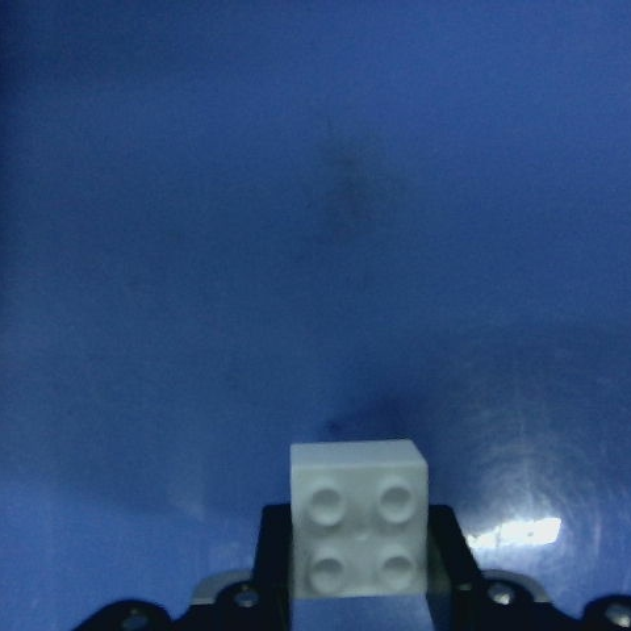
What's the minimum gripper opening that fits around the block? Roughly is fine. 31 millimetres.
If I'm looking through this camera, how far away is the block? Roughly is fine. 139 millimetres.
